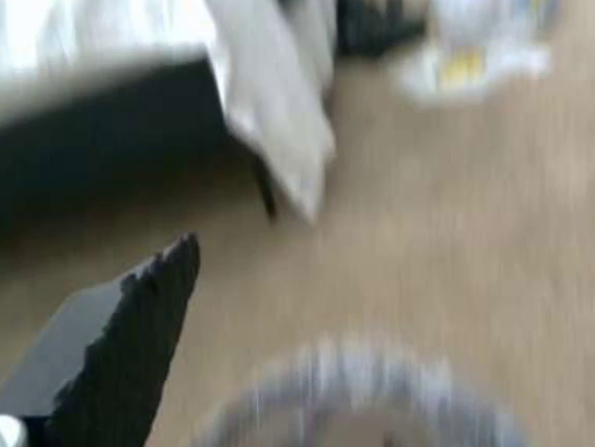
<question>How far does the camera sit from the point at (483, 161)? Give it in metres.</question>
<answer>~1.12 m</answer>
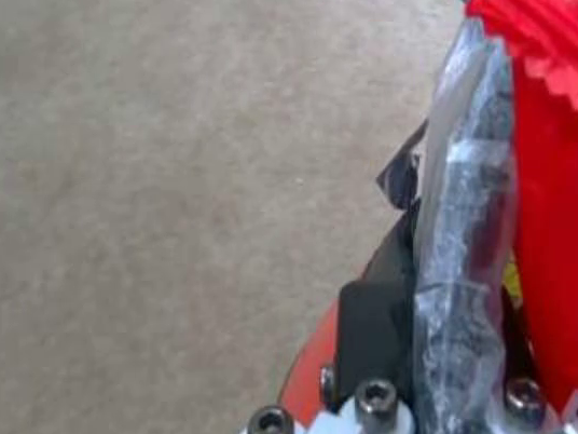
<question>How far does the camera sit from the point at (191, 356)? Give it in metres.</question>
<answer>~0.48 m</answer>
